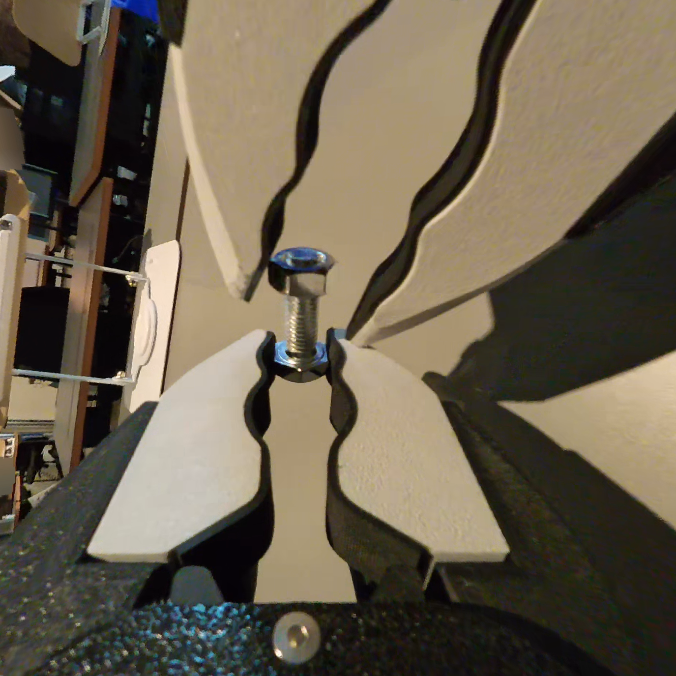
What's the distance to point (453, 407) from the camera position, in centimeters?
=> 9.7 cm
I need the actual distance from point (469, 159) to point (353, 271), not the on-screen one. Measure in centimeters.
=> 14.5 cm
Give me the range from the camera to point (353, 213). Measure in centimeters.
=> 22.7 cm
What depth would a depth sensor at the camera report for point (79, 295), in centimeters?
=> 170.6 cm
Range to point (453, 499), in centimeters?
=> 7.3 cm
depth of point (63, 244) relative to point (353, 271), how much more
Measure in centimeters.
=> 312.7 cm
